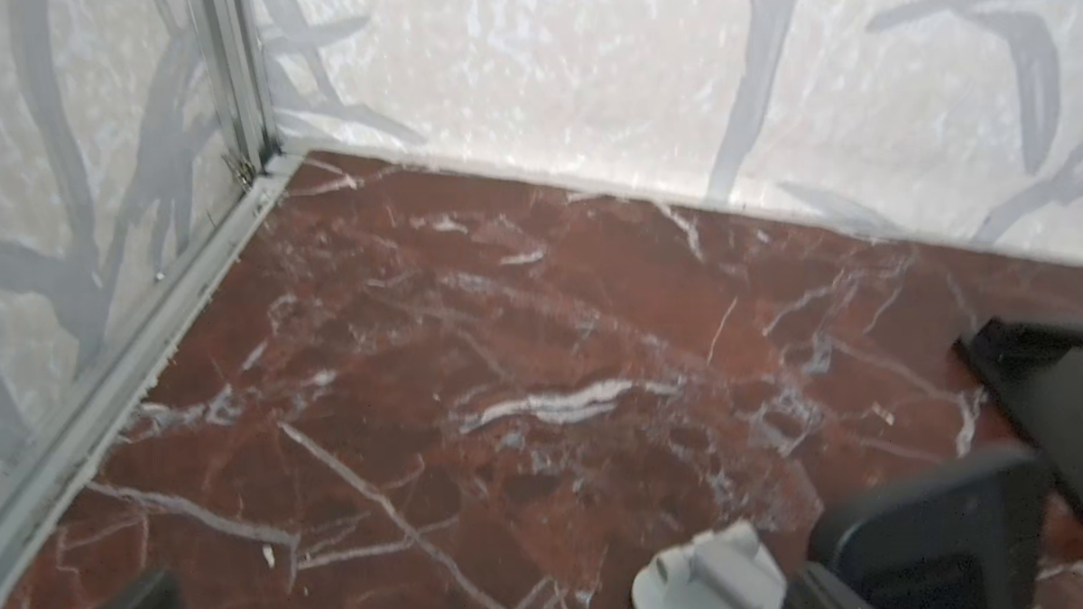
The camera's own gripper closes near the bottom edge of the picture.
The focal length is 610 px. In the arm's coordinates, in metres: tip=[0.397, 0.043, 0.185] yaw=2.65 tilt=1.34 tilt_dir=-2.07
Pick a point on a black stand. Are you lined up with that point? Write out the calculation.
Black stand: pixel (1055, 398)
Spot straight below the gripper: below the image
Gap right in the image ≈ 0.331 m
Gap up in the image ≈ 0.170 m
Image right, in the arm's axes = (cos(yaw), sin(yaw)) = (cos(2.65), sin(2.65)) = (-0.882, 0.472)
Image up, in the arm's axes = (-sin(yaw), cos(yaw)) = (-0.472, -0.882)
Move = gap right × image right + gap up × image up = 0.331 × (-0.882, 0.472) + 0.170 × (-0.472, -0.882) = (-0.372, 0.006) m
New position = tip + move = (0.397, 0.043) + (-0.372, 0.006) = (0.025, 0.049) m
Distance to move = √((-0.372)² + 0.006²) = 0.372 m
Lined up (within 0.02 m)? 0.372 ≥ 0.02, so no
